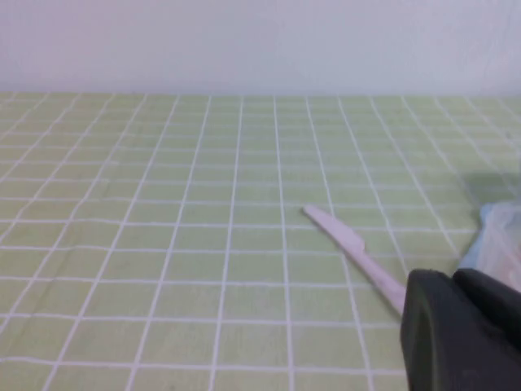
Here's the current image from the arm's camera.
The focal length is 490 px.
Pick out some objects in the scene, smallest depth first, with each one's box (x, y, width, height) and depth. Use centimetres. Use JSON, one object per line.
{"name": "clear plastic bag", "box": [476, 201, 45, 91], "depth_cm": 32.9}
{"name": "light blue object", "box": [458, 204, 37, 65], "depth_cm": 39.7}
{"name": "pink toothbrush", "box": [303, 205, 102, 111], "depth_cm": 42.3}

